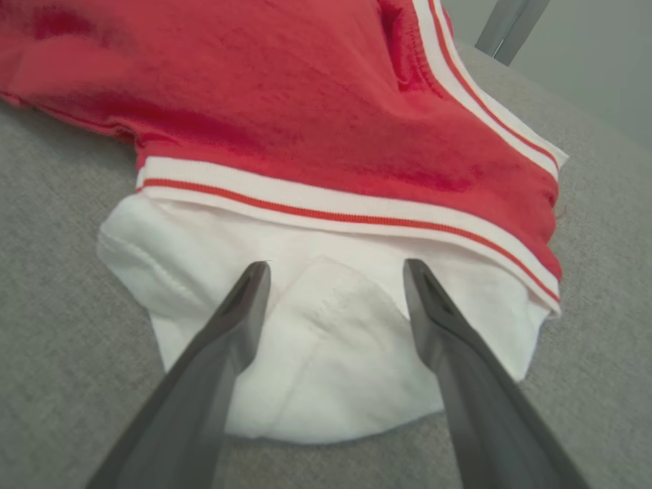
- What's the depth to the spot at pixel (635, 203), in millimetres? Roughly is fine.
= 212
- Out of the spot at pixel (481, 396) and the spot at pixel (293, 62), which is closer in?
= spot at pixel (481, 396)
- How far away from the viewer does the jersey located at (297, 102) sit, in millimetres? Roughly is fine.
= 119
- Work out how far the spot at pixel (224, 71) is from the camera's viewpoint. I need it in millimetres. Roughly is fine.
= 115
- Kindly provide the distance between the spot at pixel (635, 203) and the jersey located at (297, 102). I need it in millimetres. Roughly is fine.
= 231
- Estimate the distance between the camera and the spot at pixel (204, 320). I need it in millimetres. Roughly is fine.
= 104
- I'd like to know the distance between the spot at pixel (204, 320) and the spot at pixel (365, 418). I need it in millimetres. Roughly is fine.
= 57
